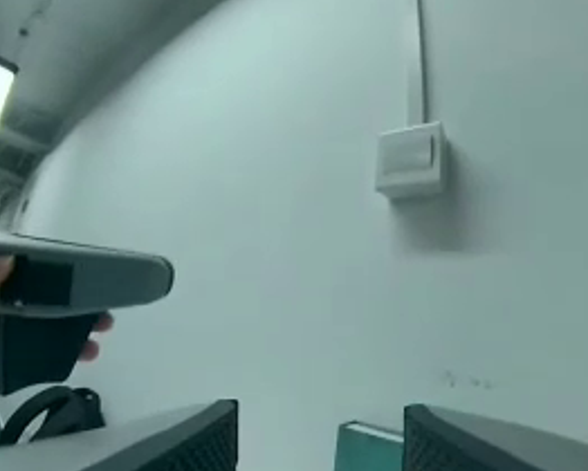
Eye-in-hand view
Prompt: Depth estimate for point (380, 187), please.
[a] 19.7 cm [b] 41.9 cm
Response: [b] 41.9 cm

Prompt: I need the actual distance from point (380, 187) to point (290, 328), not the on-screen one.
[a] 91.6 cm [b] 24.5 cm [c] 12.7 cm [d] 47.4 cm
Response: [b] 24.5 cm

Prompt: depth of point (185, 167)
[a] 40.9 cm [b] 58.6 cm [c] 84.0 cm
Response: [c] 84.0 cm

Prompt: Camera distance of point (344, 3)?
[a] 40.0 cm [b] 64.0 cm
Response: [b] 64.0 cm

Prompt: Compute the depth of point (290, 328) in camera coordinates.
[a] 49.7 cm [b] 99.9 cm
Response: [a] 49.7 cm

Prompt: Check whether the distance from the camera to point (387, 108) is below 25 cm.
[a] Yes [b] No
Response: [b] No

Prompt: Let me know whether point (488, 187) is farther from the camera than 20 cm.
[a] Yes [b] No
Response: [a] Yes

